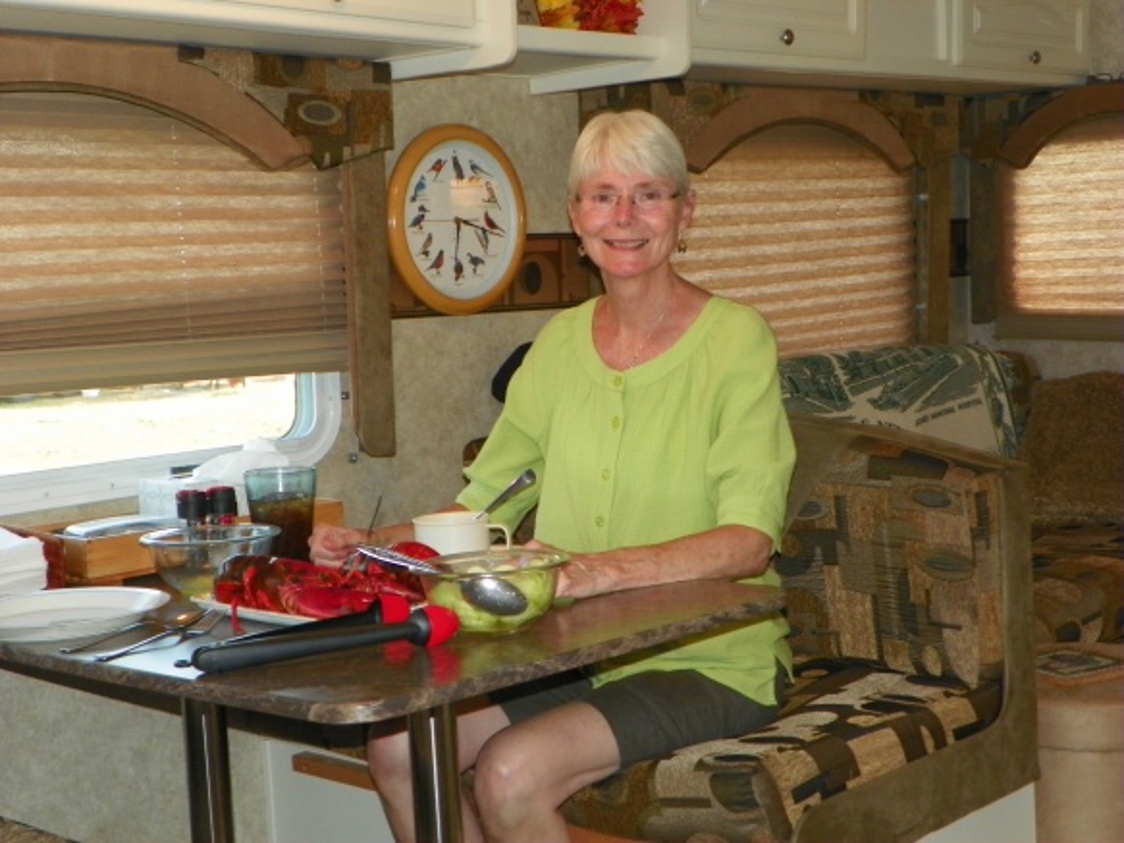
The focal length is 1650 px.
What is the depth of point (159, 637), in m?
2.113
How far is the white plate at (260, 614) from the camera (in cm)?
212.2
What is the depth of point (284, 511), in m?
2.684
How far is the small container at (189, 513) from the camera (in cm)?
266.6
